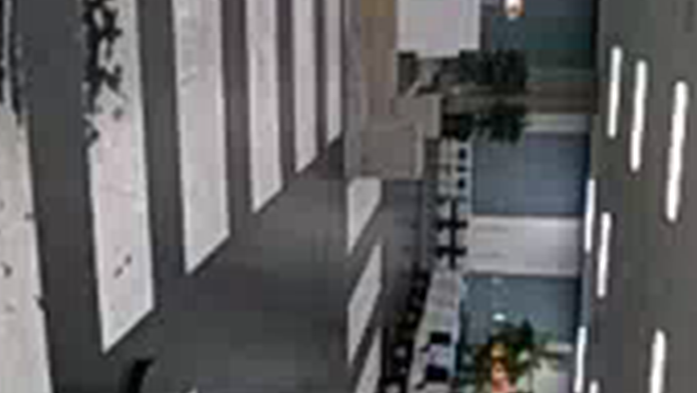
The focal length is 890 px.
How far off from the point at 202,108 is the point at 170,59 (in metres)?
0.379

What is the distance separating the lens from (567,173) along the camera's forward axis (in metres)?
14.243

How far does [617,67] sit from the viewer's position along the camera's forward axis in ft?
40.505

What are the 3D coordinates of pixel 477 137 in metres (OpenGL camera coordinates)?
(1.939, 0.925, -14.354)

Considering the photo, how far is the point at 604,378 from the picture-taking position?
1156.3 centimetres

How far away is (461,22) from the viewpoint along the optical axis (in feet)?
28.820

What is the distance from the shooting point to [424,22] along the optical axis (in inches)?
340.55

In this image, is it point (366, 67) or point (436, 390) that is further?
point (436, 390)

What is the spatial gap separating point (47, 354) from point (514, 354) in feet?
30.374

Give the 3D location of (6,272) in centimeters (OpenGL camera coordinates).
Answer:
(-79.5, -17.6, -197.3)

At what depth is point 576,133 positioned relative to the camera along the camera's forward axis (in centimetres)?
1414.5

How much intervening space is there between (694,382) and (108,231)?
5948mm

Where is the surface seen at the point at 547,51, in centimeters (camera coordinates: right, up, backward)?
(292.0, 219.7, -1404.3)

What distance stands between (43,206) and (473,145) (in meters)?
12.550

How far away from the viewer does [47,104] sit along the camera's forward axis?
2145 mm

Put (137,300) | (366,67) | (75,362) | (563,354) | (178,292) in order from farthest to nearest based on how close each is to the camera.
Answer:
(563,354), (366,67), (178,292), (137,300), (75,362)

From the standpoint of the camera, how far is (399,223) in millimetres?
10837

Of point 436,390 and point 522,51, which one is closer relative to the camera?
point 436,390

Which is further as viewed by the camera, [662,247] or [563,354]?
[563,354]

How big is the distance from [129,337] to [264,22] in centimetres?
200.2

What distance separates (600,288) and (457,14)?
517.6 cm

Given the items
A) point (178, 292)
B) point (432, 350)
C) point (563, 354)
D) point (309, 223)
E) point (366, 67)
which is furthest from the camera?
point (563, 354)

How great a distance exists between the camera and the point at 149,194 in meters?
2.851
